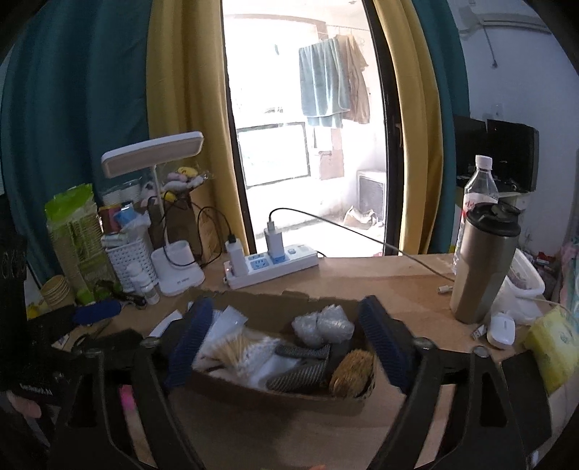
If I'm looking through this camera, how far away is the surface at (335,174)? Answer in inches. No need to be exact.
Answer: 75 in
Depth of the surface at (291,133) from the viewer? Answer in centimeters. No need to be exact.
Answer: 190 cm
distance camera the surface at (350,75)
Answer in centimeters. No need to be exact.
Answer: 125 cm
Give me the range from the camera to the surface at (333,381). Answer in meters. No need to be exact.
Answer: 0.17 m
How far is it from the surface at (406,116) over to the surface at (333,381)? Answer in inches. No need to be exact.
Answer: 36 in
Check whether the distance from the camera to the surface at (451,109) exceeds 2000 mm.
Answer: no
